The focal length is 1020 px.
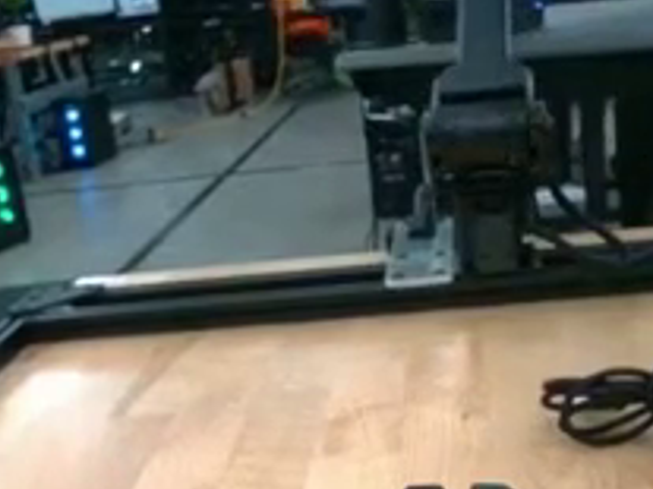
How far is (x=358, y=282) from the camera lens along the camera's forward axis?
0.803m

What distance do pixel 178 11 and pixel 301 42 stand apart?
0.750 meters

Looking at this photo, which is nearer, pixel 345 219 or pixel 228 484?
pixel 228 484

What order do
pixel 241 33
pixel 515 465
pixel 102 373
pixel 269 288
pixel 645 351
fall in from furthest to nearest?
pixel 241 33 → pixel 269 288 → pixel 102 373 → pixel 645 351 → pixel 515 465

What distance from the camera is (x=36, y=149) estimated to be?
6.130m

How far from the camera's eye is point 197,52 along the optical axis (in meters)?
6.337

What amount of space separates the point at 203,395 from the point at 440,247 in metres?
0.258

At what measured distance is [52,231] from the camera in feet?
16.420

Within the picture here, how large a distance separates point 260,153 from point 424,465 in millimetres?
5518

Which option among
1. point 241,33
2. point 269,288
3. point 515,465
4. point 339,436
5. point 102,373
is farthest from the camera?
point 241,33

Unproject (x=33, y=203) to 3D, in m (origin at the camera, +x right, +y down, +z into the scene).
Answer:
(-1.605, -0.213, 5.728)

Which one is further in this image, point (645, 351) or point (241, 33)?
point (241, 33)

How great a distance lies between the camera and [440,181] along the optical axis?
74.9cm

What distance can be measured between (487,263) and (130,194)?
500.2cm

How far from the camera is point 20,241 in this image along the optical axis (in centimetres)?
500.0

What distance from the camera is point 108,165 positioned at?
20.884 feet

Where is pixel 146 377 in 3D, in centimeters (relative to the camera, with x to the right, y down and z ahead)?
(-12.2, 9.0, 69.3)

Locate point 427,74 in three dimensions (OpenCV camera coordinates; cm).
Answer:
(11.7, -19.3, 120.4)

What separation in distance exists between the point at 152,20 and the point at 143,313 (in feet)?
18.710

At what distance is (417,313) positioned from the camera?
0.746 metres

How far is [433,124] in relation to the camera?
728mm

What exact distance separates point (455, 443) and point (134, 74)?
6057 millimetres

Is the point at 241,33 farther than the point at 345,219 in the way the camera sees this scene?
Yes
